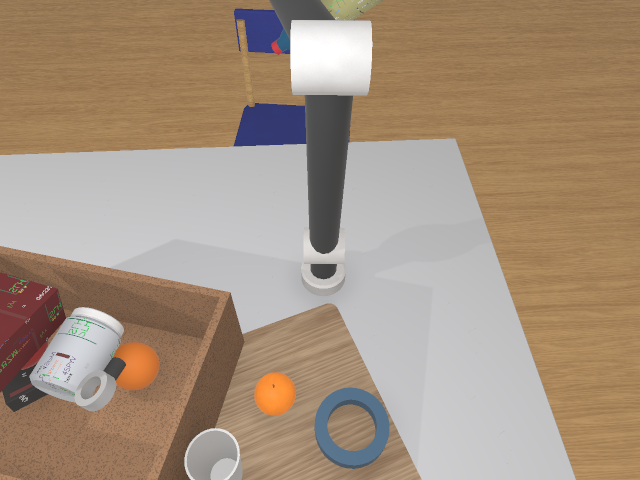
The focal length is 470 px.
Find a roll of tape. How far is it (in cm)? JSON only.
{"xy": [376, 415], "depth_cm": 72.4}
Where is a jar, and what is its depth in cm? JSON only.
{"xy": [77, 352], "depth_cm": 66.0}
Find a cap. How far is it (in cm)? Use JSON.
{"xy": [115, 367], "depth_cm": 68.7}
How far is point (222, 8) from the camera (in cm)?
331.8
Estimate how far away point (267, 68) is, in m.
2.879
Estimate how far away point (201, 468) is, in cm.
65.3
